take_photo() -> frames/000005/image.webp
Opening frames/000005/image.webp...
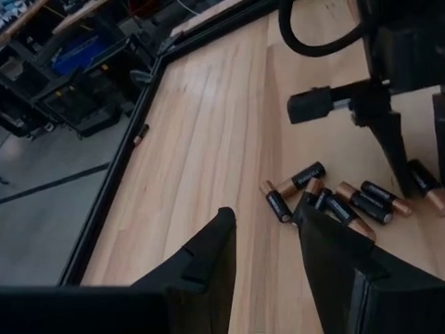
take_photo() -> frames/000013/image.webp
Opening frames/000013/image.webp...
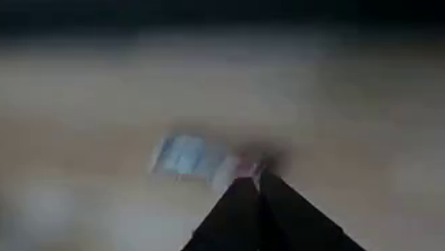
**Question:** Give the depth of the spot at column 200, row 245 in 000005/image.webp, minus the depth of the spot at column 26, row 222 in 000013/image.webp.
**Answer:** -9 in

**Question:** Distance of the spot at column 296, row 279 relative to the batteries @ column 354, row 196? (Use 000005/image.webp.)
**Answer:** roughly 3 in

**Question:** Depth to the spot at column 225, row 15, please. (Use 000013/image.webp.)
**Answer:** roughly 4 in

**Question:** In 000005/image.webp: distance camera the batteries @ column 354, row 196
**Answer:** roughly 10 in

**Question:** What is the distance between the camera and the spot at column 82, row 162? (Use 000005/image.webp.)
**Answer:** roughly 106 in

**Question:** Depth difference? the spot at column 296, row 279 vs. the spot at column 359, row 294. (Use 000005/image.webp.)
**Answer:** roughly 7 in

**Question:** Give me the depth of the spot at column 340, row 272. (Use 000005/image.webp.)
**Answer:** roughly 3 in

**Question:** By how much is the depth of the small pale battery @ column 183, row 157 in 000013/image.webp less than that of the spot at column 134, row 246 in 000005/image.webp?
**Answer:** 8 in

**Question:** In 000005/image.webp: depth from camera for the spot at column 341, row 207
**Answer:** roughly 10 in

